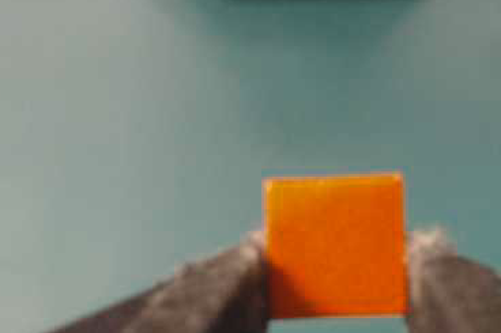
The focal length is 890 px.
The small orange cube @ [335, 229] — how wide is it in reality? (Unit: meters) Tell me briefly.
To fit around the small orange cube @ [335, 229], the fingers should spread 0.024 meters.
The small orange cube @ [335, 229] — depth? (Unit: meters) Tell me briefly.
Measured from the camera, the small orange cube @ [335, 229] is 0.155 meters away.
